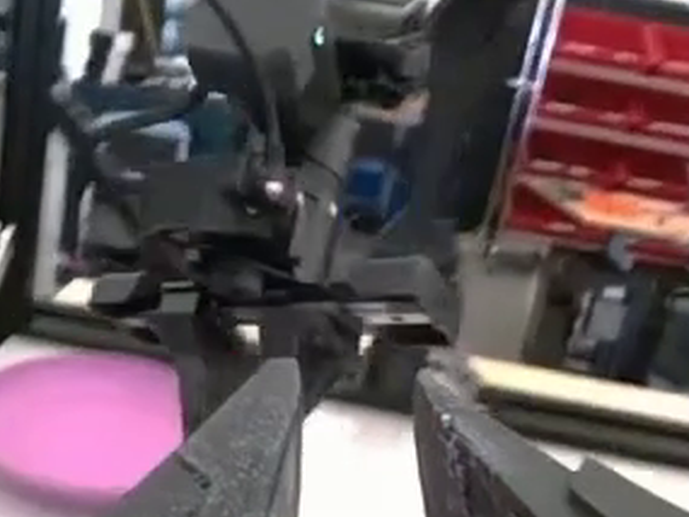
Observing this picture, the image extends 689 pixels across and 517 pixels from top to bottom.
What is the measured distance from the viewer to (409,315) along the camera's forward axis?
33.4 centimetres

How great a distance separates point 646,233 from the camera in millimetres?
2848

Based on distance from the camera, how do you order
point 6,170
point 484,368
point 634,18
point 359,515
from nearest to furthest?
1. point 359,515
2. point 6,170
3. point 484,368
4. point 634,18

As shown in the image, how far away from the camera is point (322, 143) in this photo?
0.388 meters

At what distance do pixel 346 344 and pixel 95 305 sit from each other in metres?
0.128

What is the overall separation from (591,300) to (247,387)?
113.96 inches

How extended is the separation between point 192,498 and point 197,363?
30.0 cm

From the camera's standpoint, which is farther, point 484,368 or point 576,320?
point 576,320

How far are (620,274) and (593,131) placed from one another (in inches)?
51.91

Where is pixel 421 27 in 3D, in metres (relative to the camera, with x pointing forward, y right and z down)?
(0.446, 0.042, -0.130)

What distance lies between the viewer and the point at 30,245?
0.668m

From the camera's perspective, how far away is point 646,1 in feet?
13.084

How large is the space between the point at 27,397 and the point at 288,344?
1.038ft

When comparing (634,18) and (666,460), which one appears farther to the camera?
(634,18)

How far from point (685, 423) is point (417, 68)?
1.717 ft

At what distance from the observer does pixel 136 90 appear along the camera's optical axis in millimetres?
2603

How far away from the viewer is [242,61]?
0.329m

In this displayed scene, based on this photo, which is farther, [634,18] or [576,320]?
[634,18]

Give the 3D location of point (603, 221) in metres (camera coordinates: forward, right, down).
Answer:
(2.844, 0.897, -0.131)

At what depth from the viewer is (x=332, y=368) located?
0.364 metres

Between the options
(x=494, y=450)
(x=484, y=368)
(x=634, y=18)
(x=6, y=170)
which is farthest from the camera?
(x=634, y=18)

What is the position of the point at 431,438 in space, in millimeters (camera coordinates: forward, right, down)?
(94, 10, 21)

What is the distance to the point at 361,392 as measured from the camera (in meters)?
0.708
